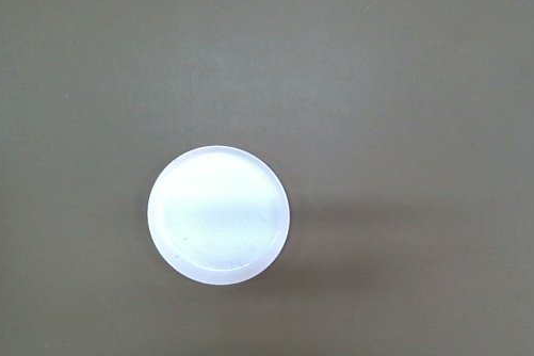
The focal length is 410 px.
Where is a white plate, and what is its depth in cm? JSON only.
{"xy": [217, 203], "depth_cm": 55.1}
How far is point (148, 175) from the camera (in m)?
0.545
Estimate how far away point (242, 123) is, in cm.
53.5
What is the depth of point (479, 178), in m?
0.554
